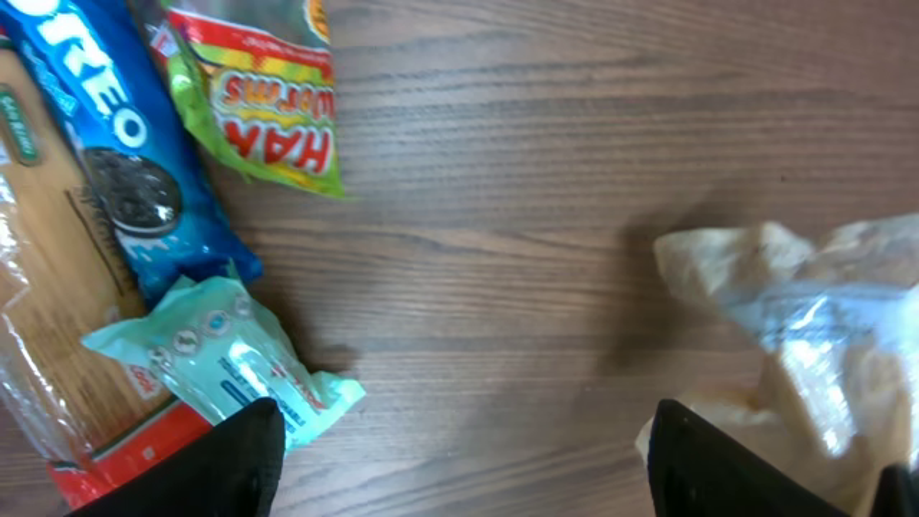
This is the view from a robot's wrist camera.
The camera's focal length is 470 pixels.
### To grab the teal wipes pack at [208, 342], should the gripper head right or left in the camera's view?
left

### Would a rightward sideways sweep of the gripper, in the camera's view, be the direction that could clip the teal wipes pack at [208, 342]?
no

